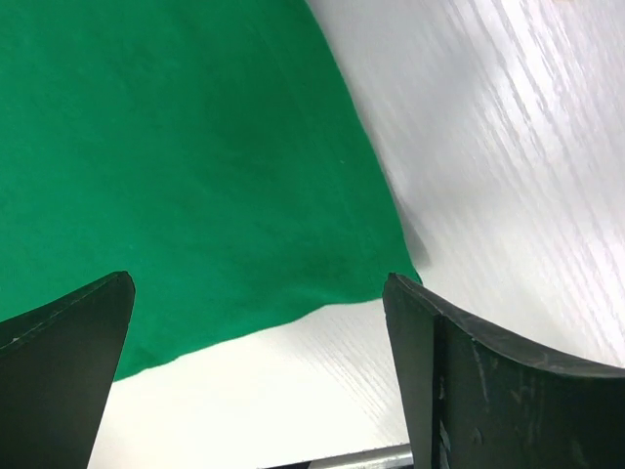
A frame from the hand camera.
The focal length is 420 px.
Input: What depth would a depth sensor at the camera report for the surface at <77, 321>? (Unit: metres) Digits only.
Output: 0.103
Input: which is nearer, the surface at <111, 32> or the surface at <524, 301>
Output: surface at <111, 32>
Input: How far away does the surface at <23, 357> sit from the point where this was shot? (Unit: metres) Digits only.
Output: 0.080
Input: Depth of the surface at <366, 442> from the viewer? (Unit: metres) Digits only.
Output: 0.255
